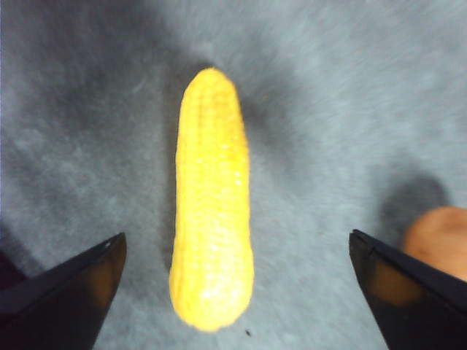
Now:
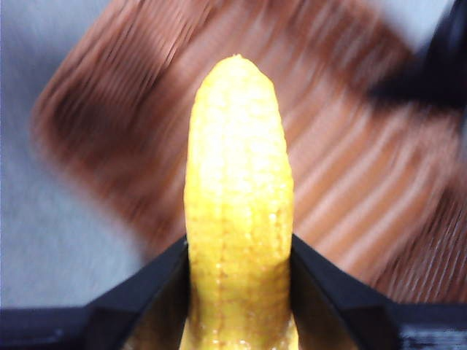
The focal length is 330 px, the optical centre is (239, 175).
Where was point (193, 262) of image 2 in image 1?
moved
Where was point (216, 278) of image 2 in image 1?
moved
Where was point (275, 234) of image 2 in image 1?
moved
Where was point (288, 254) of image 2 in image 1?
moved
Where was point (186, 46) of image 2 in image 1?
out of view
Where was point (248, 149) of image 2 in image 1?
moved
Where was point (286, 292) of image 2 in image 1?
moved
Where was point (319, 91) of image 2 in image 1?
out of view
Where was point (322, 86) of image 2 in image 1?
out of view
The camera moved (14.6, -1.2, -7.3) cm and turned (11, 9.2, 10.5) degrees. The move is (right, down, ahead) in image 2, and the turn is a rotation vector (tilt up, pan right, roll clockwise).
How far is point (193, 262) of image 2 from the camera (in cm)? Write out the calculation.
In image 1: it moved, so can't triangulate
Estimated depth ≈ 10.3 cm
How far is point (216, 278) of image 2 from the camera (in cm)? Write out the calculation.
In image 1: it moved, so can't triangulate
Estimated depth ≈ 9.9 cm
